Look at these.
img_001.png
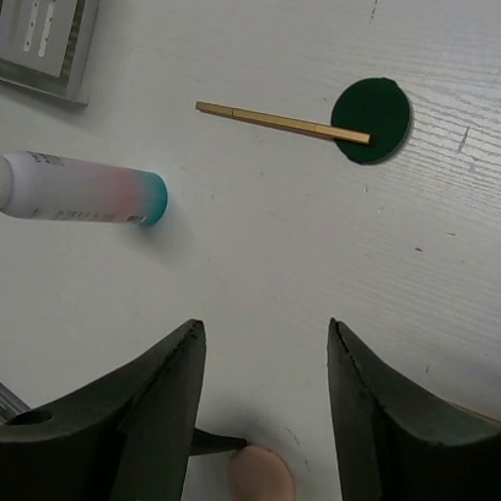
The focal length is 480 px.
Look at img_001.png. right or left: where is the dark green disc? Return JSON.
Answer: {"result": "right"}
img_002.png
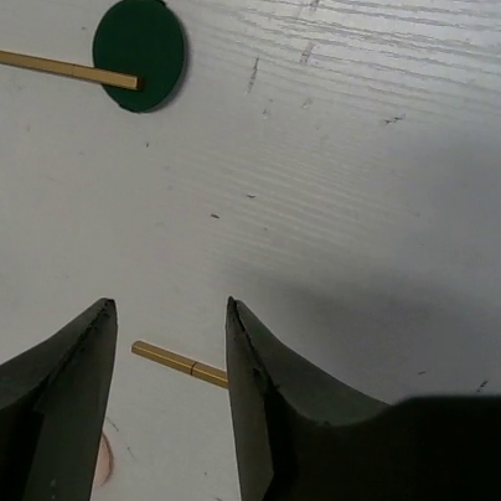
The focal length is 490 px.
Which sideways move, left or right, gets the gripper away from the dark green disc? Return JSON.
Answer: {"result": "right"}
